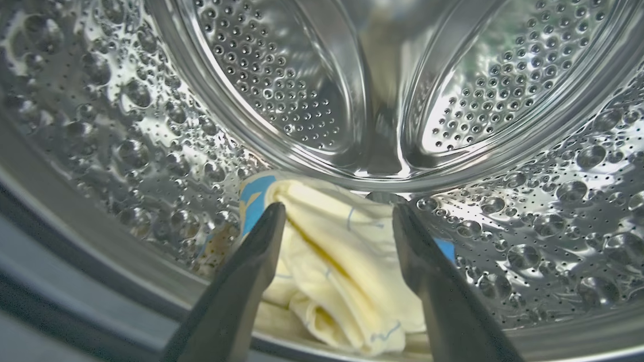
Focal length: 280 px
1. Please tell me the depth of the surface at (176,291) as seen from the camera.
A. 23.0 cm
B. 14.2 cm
B.
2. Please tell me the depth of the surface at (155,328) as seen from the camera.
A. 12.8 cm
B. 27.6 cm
A.
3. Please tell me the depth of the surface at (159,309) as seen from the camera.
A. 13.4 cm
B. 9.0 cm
A.
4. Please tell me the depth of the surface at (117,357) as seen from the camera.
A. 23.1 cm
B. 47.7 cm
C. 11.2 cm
C.
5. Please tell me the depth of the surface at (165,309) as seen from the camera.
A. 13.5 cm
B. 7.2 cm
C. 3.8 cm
A.
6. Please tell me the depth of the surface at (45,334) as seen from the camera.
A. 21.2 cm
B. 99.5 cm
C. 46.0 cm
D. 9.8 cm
D.
